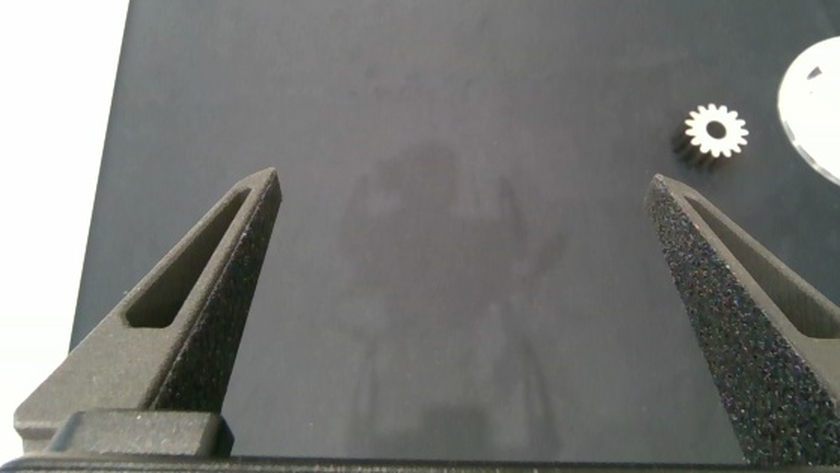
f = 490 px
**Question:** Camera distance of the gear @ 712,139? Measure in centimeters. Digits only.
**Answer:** 34.4

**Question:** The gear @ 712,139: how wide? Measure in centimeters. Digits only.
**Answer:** 4.0

